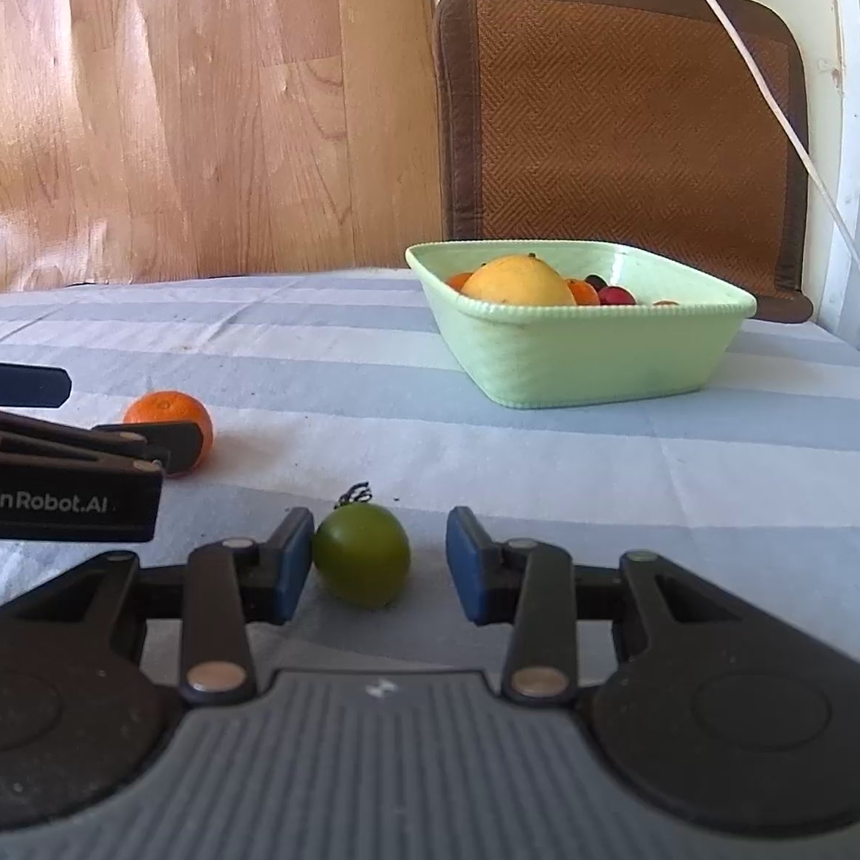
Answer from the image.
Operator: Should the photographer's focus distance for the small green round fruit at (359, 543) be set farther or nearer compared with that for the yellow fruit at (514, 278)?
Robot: nearer
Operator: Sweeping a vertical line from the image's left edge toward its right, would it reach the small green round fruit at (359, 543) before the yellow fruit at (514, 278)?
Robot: yes
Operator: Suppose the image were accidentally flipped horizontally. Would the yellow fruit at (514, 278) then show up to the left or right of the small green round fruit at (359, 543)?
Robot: left
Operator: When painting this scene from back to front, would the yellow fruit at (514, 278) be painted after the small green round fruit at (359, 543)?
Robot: no
